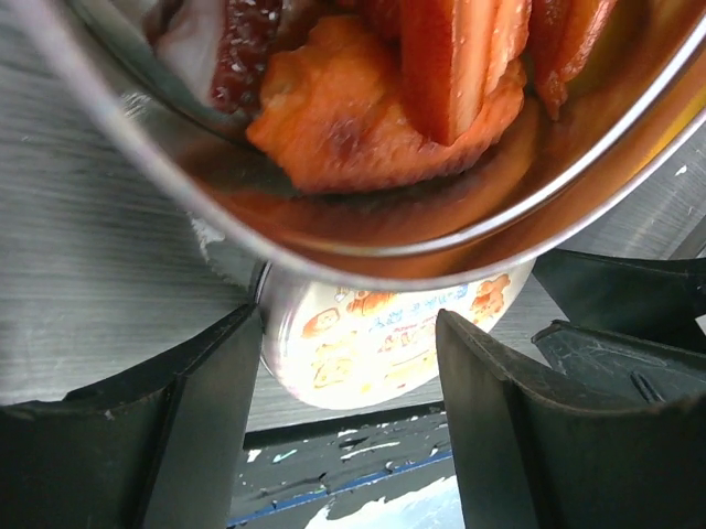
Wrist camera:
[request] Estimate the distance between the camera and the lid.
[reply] 167 millimetres.
